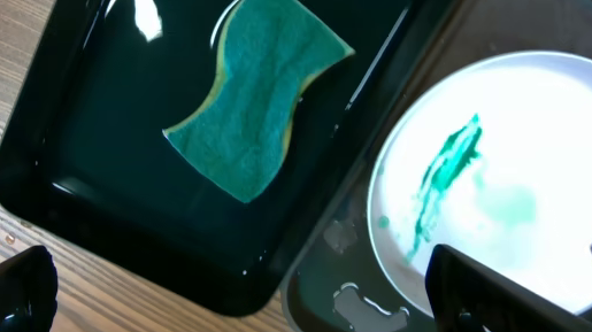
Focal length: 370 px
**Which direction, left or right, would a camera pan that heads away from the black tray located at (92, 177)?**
right

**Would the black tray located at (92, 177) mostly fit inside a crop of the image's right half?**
no

